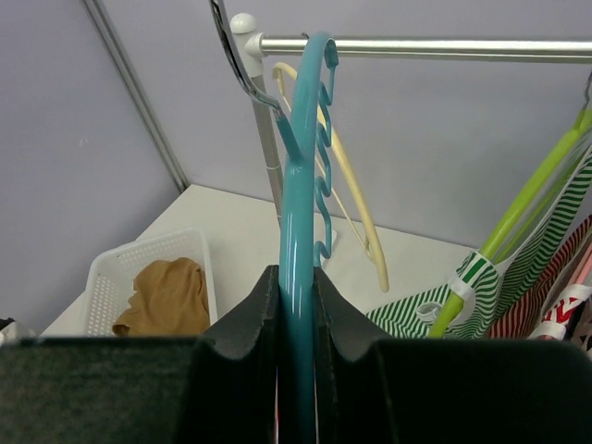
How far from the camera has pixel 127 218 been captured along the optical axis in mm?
1004

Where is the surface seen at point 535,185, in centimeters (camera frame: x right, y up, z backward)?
(19.7, 3.4, -30.0)

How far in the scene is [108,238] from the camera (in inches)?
38.08

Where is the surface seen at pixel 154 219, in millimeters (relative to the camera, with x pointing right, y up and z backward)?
(-438, 19, -1093)

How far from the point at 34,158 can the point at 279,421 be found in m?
0.887

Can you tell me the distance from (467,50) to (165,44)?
0.688m

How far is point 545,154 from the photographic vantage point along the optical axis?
0.584 meters

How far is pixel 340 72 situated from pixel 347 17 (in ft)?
0.304

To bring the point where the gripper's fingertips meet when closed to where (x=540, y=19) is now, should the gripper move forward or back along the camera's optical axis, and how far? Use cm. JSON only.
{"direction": "forward", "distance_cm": 31.5}

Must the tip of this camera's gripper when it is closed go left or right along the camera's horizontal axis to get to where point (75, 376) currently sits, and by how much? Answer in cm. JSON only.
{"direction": "left", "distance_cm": 1.8}

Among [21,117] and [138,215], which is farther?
[138,215]

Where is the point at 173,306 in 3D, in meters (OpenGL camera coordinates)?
(-0.252, -0.161, -0.720)

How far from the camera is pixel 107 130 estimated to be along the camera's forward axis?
35.15 inches

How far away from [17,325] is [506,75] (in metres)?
0.692

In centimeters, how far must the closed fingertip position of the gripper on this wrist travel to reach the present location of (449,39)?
28.0

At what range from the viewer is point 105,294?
2.557ft

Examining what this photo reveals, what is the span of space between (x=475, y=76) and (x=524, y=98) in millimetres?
79

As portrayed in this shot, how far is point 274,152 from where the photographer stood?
501mm

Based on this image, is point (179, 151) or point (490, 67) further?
point (179, 151)

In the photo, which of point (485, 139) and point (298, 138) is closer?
point (298, 138)

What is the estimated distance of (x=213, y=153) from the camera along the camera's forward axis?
38.45 inches

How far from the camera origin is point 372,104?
66.0cm

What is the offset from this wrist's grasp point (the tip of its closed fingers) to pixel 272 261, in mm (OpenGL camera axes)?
(-63, -64, -711)

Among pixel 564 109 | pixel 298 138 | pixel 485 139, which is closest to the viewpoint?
pixel 298 138

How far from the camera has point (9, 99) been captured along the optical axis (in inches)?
27.44

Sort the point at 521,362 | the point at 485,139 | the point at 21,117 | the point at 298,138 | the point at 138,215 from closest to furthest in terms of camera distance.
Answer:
the point at 521,362
the point at 298,138
the point at 485,139
the point at 21,117
the point at 138,215

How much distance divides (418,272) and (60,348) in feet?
2.599
